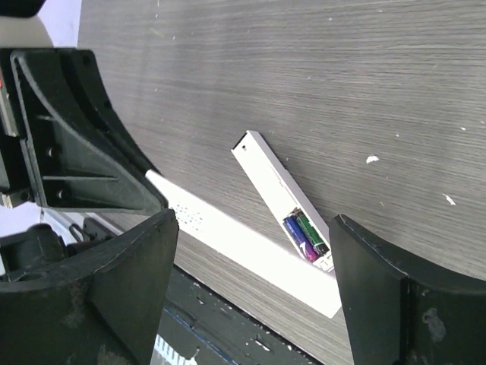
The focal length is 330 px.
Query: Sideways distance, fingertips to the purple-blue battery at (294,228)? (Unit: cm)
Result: 3.4 cm right to line up with the purple-blue battery at (294,228).
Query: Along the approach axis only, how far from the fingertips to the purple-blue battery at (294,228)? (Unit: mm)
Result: 73 mm forward.
